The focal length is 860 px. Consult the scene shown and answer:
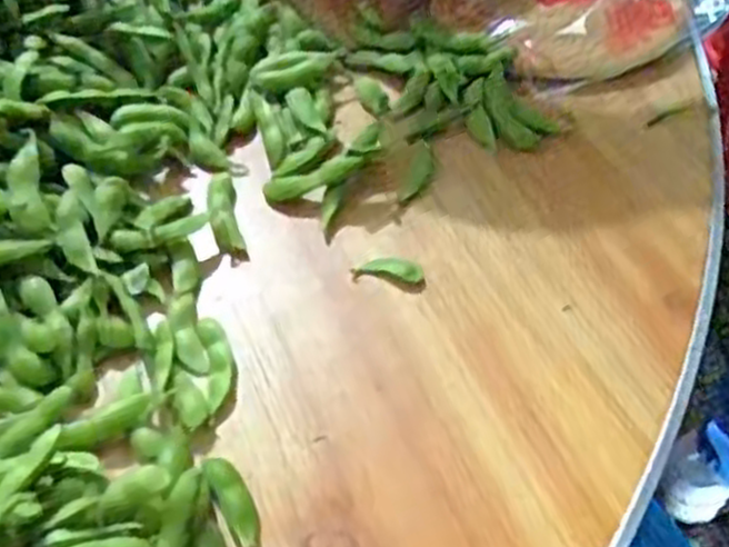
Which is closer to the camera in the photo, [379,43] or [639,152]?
[639,152]

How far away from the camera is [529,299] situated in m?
0.385

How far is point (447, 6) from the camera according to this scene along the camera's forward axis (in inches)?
19.91

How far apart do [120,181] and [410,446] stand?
0.190 metres

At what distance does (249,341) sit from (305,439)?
0.055m

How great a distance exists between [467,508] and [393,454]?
3.6 centimetres

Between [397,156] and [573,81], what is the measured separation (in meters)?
0.112

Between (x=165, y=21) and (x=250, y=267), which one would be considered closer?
(x=250, y=267)

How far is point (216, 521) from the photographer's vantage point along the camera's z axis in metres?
0.319

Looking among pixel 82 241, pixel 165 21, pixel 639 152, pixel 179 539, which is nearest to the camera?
pixel 179 539

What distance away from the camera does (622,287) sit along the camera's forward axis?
0.388 meters

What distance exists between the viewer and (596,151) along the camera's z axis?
1.453 ft

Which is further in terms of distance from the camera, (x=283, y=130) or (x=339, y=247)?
(x=283, y=130)

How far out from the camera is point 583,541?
1.025 ft

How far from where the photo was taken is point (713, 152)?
0.438 meters

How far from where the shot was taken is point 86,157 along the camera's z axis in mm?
420

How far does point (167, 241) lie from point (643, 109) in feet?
0.850

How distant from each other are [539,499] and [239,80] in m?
0.280

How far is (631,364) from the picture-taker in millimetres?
363

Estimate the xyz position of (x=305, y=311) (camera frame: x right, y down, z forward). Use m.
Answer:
(-0.026, 0.017, 0.386)

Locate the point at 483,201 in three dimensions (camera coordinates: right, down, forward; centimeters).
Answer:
(5.8, -3.5, 42.1)

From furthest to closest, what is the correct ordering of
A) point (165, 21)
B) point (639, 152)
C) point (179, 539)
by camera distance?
point (165, 21) > point (639, 152) > point (179, 539)

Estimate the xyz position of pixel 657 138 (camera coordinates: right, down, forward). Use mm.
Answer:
(153, -71, 448)
